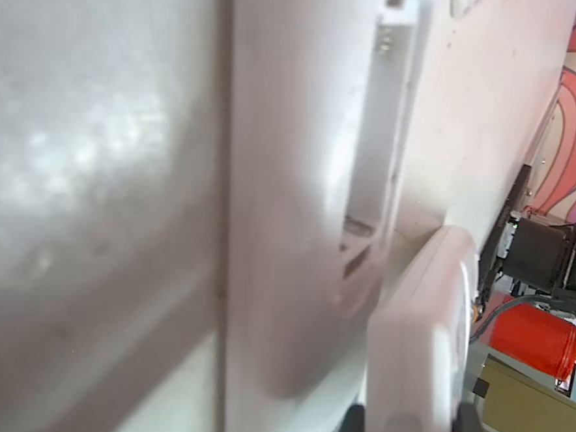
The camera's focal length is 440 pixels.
how far away is the spot at pixel (422, 341) from the camera in this shot
Answer in millimetres. A rough figure will do. Just the number.
78

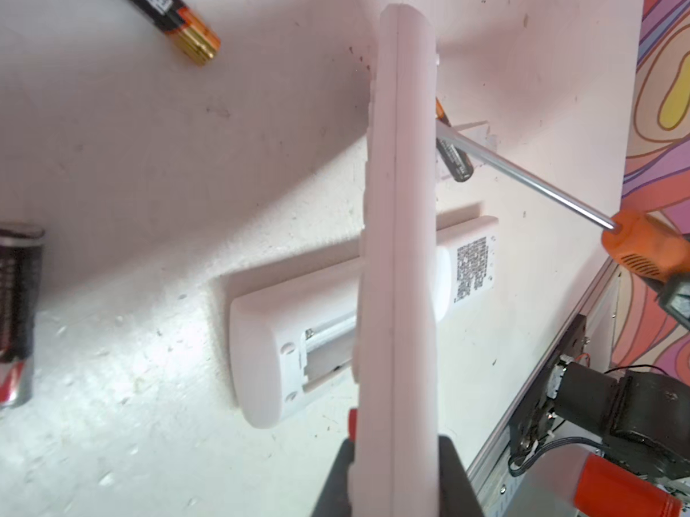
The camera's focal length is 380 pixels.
how far away is the spot at pixel (239, 503) from the camera in this shot
Answer in millimetres. A rough figure will do. Just the number.
173

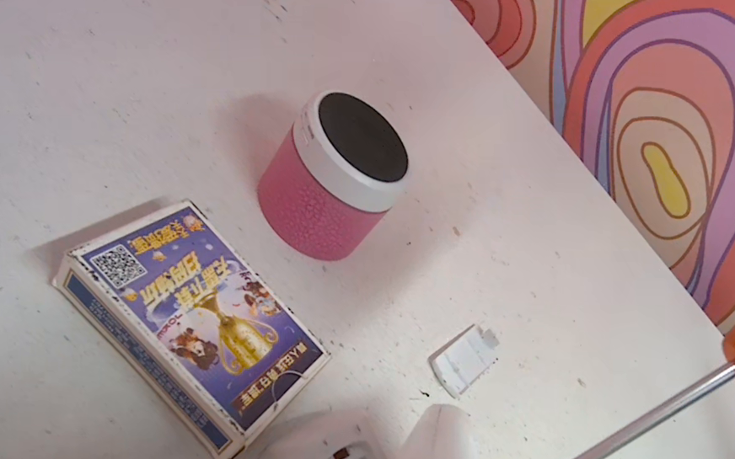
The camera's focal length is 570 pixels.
how far away is the spot at pixel (349, 88) from the camera in this shot
Answer in millimetres. A rough figure will do. Just the number.
430

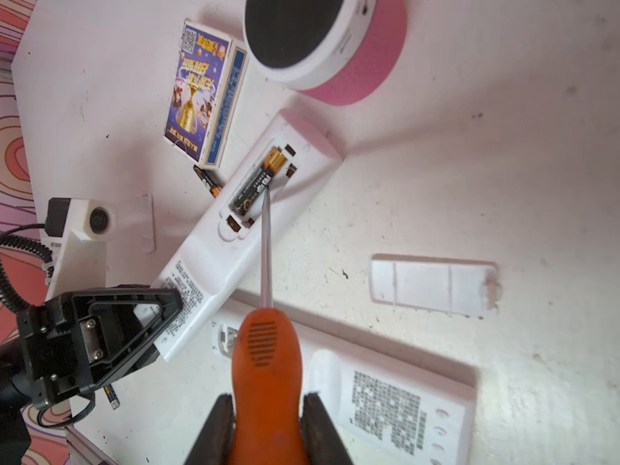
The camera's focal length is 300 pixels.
how far away is the spot at pixel (556, 428) from the camera in this shot
Answer in millimetres. A rough figure will do. Just the number.
147

